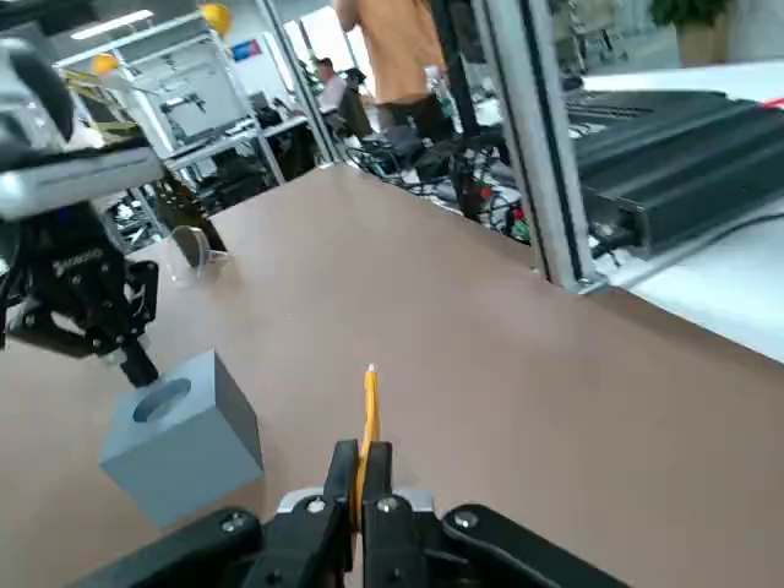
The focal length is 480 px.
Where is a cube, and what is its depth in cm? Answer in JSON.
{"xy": [181, 436], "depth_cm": 34.2}
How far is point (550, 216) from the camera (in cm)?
41.9
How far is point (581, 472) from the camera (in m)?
0.29
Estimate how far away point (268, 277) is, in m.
0.79
